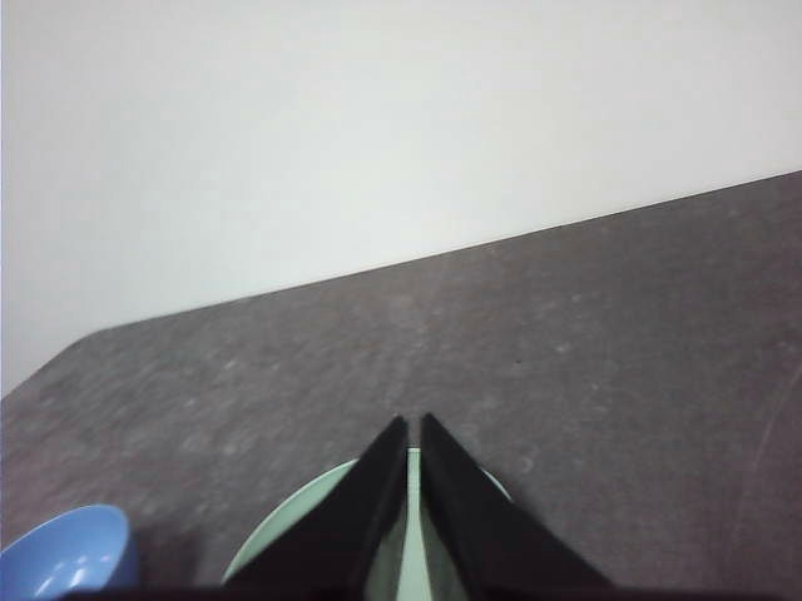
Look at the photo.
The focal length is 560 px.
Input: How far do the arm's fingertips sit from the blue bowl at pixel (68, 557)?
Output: Around 17.6 inches to the blue bowl at pixel (68, 557).
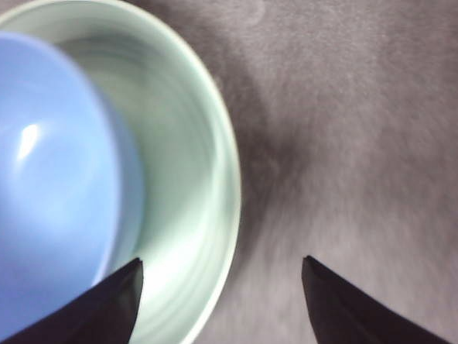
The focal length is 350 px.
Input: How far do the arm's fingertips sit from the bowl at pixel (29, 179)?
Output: Around 5.7 inches to the bowl at pixel (29, 179).
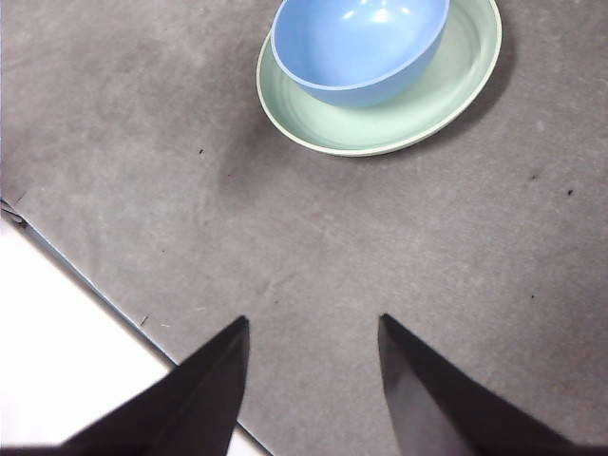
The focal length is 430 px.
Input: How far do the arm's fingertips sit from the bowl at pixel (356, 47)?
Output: Around 12.4 inches to the bowl at pixel (356, 47).
